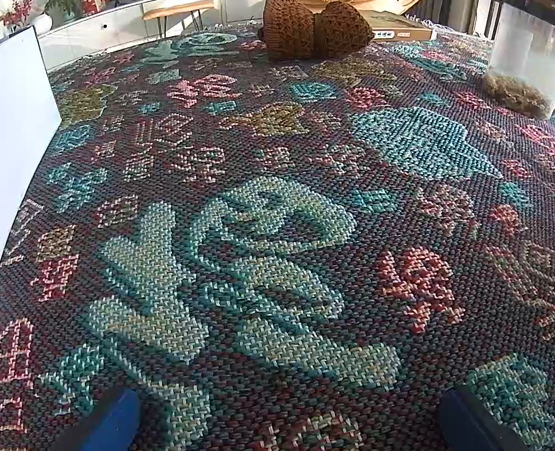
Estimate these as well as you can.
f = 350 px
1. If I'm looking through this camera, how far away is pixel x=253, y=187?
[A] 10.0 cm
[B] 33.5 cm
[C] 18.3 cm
C
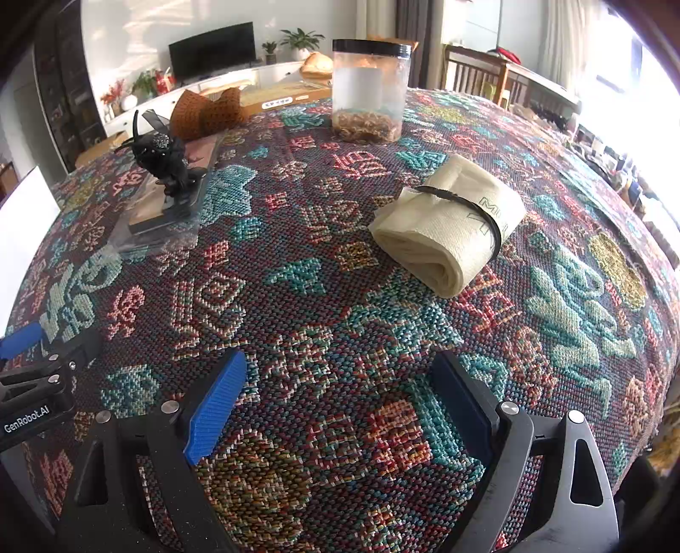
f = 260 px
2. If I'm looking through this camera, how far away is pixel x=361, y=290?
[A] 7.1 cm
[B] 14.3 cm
B
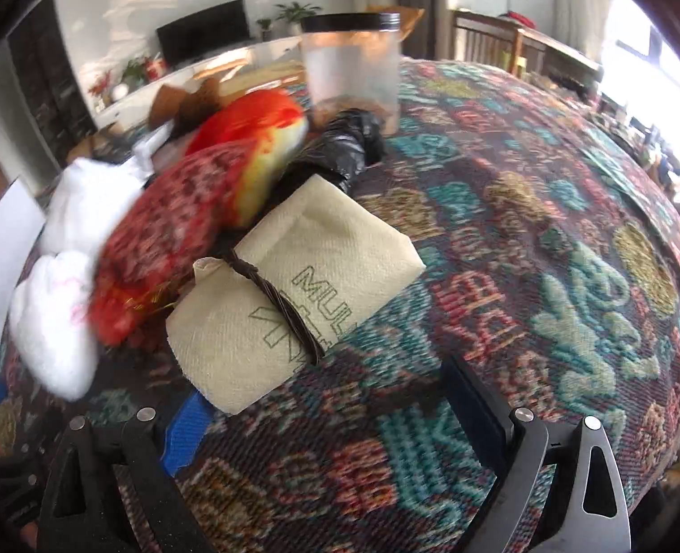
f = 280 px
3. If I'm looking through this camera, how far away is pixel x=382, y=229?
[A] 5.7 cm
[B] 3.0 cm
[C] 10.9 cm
C
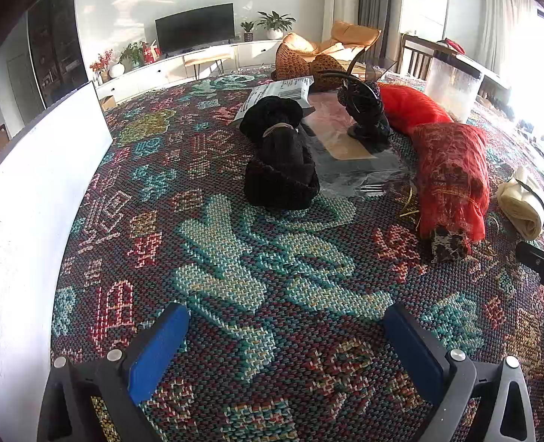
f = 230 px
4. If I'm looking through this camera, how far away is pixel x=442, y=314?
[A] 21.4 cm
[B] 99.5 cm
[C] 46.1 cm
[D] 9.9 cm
D
